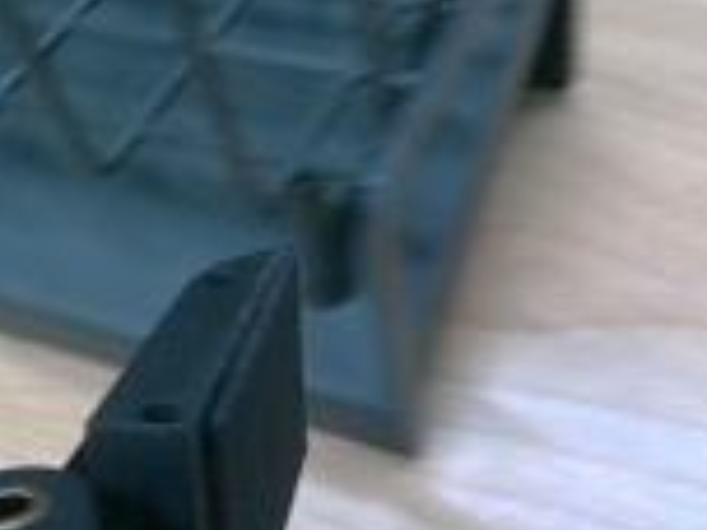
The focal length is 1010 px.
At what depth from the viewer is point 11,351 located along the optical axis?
0.637ft

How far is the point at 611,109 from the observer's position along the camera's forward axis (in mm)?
210

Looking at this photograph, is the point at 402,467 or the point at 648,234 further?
the point at 648,234

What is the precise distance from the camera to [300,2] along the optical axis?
8.08 inches

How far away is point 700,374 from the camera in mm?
167

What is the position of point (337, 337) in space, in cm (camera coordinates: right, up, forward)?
(-0.2, -1.1, 15.9)

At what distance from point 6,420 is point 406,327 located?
79 millimetres

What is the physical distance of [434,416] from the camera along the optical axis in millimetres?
170

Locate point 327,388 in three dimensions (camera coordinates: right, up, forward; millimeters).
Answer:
(-4, -19, 159)

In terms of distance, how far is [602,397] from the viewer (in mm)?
168

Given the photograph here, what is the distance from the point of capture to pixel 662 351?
17.1 cm

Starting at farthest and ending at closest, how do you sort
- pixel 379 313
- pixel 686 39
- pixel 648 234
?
pixel 686 39, pixel 648 234, pixel 379 313

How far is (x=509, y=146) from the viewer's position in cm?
20.8

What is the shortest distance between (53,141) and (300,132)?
0.161 feet

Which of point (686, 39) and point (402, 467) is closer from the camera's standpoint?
point (402, 467)

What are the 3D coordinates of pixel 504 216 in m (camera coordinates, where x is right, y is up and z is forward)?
(0.030, 0.009, 0.196)

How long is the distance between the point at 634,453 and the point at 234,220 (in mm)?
79

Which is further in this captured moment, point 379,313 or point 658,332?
point 658,332

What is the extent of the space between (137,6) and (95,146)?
0.037 meters

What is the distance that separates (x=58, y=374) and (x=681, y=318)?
0.112m

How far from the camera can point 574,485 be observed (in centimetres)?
15.8

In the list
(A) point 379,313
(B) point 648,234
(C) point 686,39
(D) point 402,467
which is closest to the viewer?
(A) point 379,313

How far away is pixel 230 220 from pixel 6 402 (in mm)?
52
